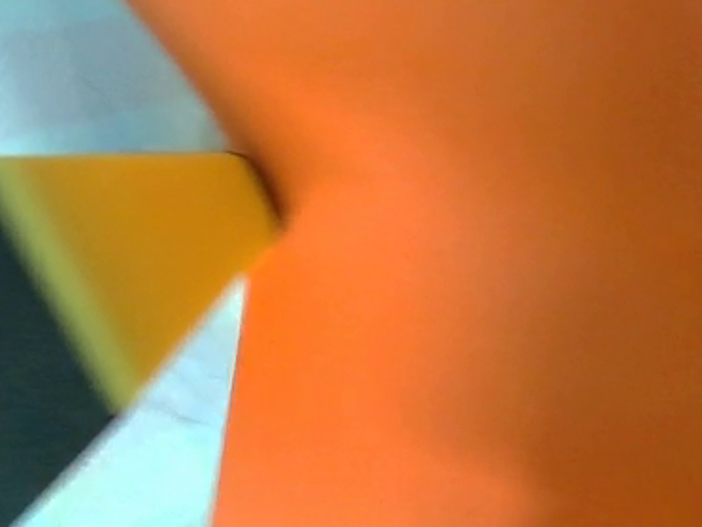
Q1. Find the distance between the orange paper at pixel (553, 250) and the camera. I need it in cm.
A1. about 8.4 cm

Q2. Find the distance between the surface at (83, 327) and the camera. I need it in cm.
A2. about 9.4 cm

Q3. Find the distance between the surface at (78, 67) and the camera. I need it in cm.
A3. about 15.7 cm

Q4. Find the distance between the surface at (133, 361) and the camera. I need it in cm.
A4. about 9.6 cm

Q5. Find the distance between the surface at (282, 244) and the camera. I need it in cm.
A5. about 12.4 cm

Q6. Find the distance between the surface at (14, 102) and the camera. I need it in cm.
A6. about 19.0 cm

